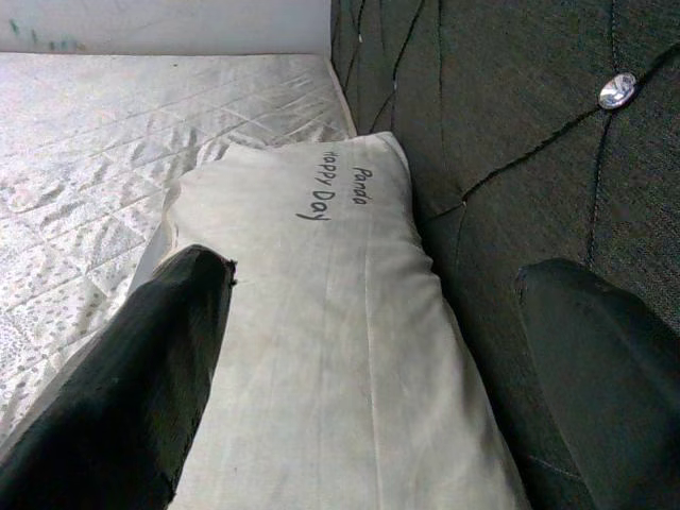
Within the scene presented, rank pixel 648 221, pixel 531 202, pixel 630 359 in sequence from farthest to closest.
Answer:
pixel 531 202
pixel 648 221
pixel 630 359

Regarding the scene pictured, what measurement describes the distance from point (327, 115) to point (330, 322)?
0.71 meters

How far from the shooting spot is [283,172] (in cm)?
48.2

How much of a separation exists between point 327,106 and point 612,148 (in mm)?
808

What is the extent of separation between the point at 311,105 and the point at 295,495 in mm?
861

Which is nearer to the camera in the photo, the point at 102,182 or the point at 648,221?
the point at 648,221

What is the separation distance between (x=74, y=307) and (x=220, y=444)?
0.38 metres

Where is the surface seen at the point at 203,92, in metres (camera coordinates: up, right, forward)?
(0.373, -0.321, 1.003)

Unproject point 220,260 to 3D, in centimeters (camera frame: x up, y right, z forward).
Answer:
(-0.2, -2.6, 9.4)

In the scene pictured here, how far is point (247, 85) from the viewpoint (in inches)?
40.85

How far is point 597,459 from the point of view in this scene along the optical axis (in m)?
0.07

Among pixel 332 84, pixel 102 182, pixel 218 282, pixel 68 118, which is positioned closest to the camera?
pixel 218 282

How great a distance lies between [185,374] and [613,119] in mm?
242

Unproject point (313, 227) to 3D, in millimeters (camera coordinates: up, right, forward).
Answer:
(23, -25, 400)

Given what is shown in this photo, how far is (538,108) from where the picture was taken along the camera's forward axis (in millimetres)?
284

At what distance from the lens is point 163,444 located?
6.7 cm

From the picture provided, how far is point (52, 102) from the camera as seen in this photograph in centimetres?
94.3

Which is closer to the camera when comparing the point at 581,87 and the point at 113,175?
the point at 581,87

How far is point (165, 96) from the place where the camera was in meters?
0.98

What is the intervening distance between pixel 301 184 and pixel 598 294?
398mm

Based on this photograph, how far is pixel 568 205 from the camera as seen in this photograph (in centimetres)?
26.1

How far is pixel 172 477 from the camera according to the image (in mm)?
72
